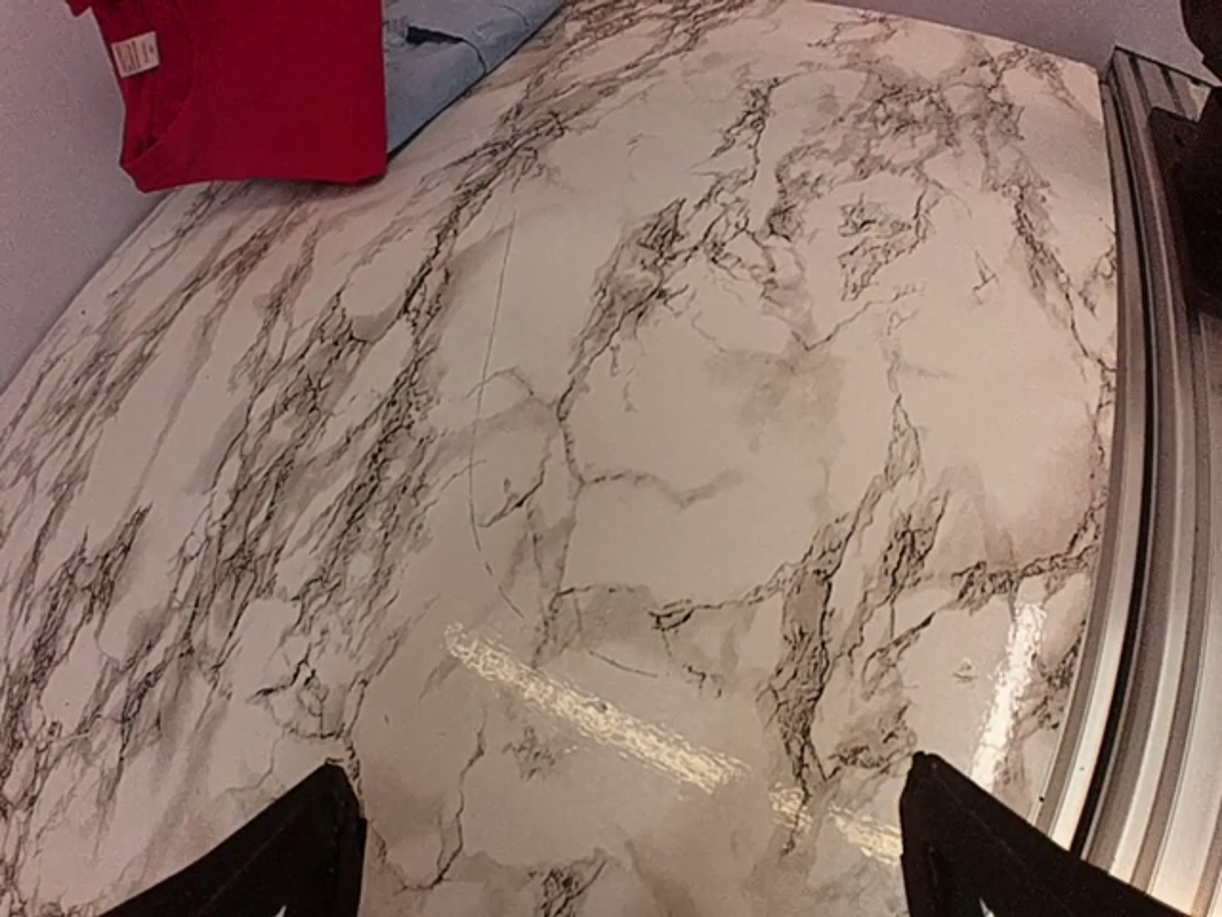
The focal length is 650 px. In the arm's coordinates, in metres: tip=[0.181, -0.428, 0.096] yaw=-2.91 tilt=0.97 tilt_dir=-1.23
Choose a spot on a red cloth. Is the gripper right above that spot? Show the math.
Red cloth: at (264, 86)
Where the gripper would land: (677, 809)
Error right in the image ≈ -0.222 m
Error up in the image ≈ 0.361 m
Image right, in the arm's axes = (cos(yaw), sin(yaw)) = (cos(-2.91), sin(-2.91)) = (-0.973, -0.230)
Image up, in the arm's axes = (-sin(yaw), cos(yaw)) = (0.230, -0.973)
Move = error right * image right + error up * image up = -0.222 * (-0.973, -0.230) + 0.361 * (0.230, -0.973) = (0.299, -0.300) m
New position = tip + move = (0.181, -0.428) + (0.299, -0.300) = (0.480, -0.728) m
Distance to move = sqrt(0.299^2 + (-0.300)^2) = 0.424 m
Lined up (within 0.02 m)? 0.424 >= 0.02, so no
